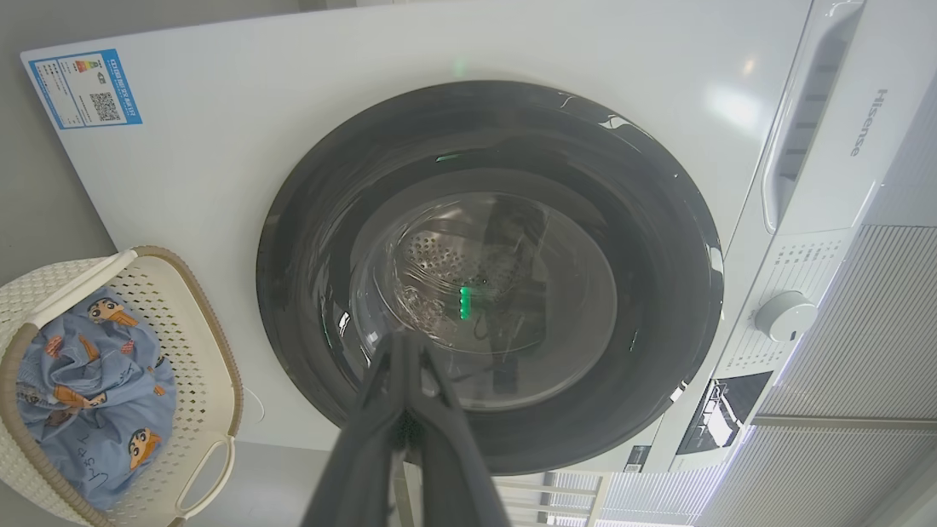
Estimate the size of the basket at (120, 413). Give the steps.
Real span ≈ 30.9 cm
Edge pixels: (14, 280), (198, 511)
Span in pixels = √((198 - 14)² + (511 - 280)²) = 295 px
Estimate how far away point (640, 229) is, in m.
0.396
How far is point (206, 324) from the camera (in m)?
0.530
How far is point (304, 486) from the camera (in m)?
1.145
